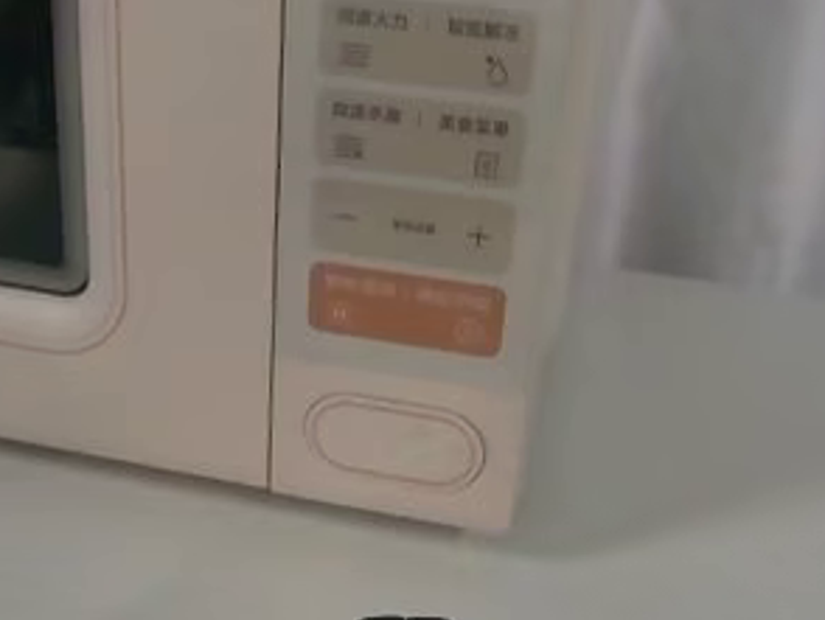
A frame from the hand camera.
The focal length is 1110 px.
Guess the length of the button near (402, 441).
About 0.058 meters
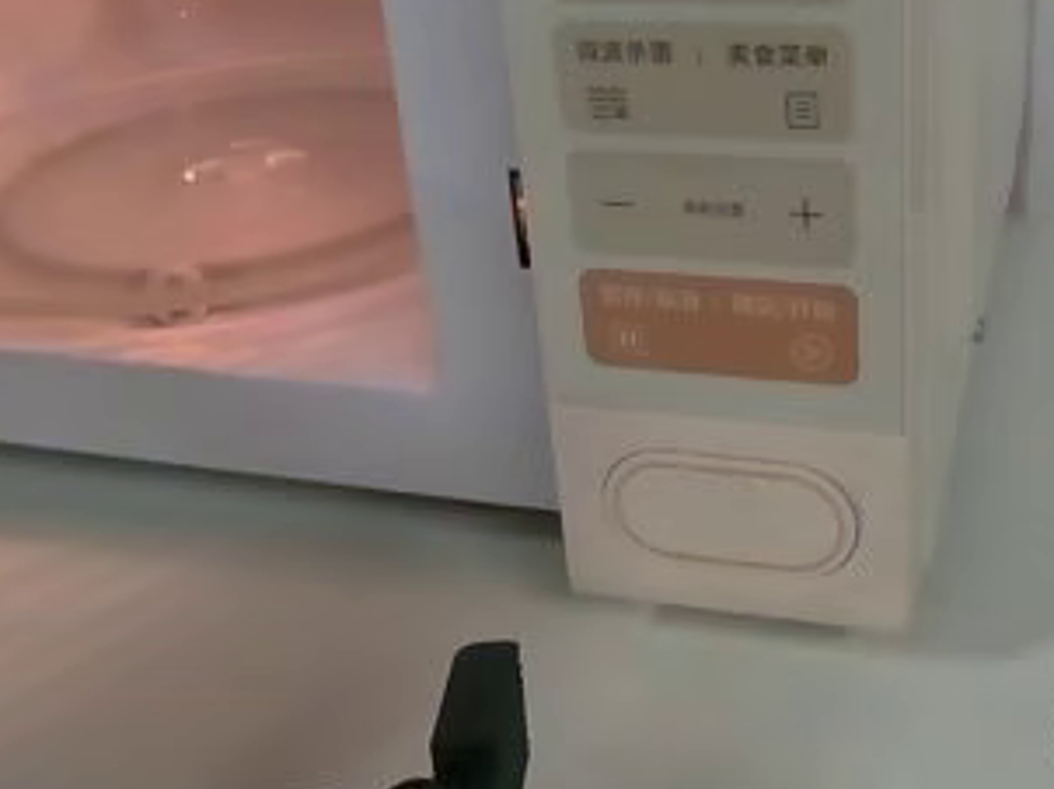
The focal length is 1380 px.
Guess the length of the oval button.
About 0.056 meters
